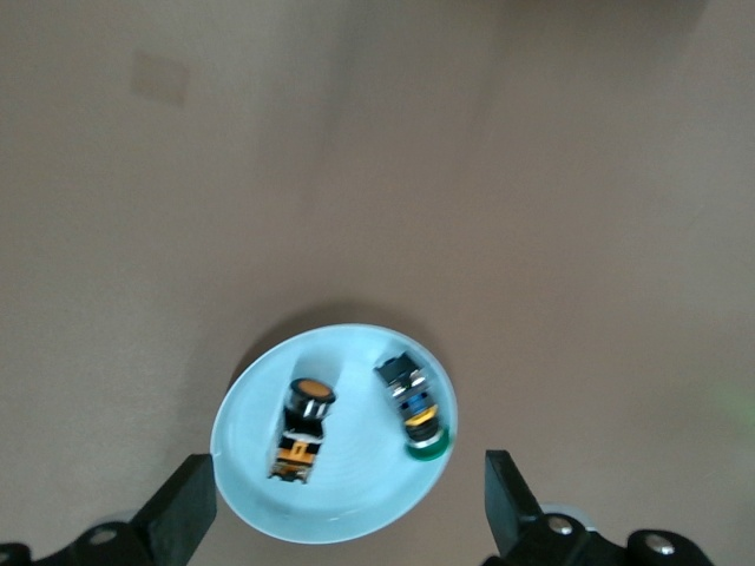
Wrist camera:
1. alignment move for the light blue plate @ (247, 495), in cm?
left 9.3cm / down 11.3cm
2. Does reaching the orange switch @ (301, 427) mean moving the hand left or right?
left
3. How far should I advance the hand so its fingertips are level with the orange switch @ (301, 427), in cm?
14.3cm
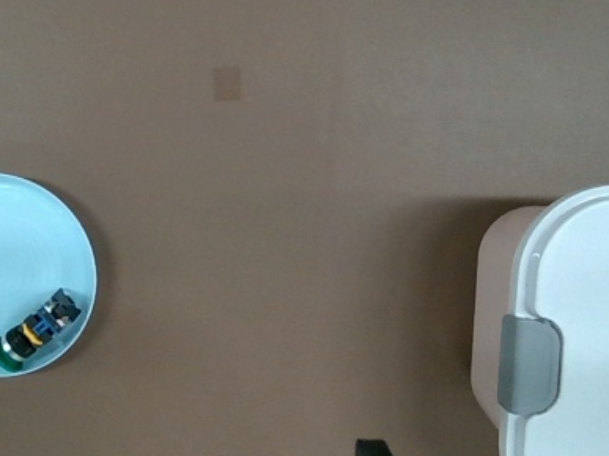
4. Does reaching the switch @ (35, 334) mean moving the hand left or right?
left
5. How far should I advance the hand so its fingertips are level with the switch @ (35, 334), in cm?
35.8cm
